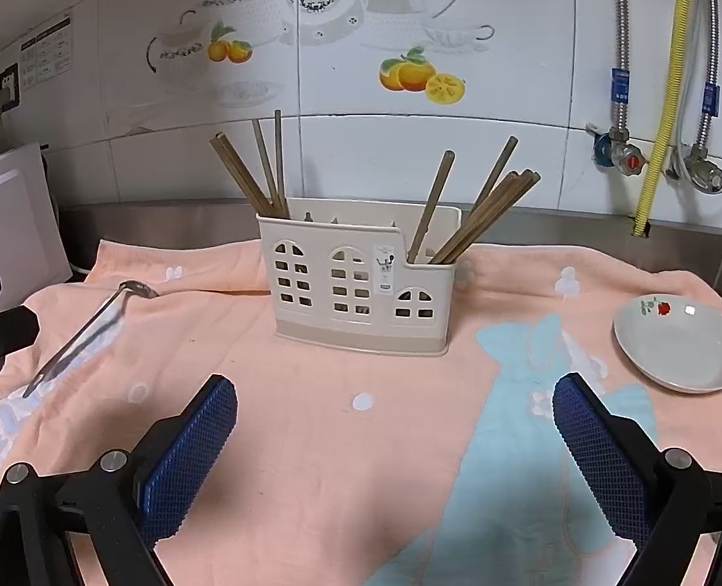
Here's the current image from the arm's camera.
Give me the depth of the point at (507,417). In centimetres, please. The distance between the lens and the point at (507,417) is 32.1 centimetres.
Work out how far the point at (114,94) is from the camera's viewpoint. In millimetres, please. The range from the camera to the point at (114,94) is 450 millimetres.
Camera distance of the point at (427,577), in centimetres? Looking through the camera, the point at (427,577) is about 20.5 centimetres away.
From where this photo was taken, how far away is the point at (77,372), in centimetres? The range from the camera to the point at (77,372) is 35.8 centimetres.
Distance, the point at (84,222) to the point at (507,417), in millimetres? The Euclidean distance from the point at (84,222) to the point at (507,417) measures 683 millimetres.
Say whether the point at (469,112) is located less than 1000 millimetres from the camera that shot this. Yep
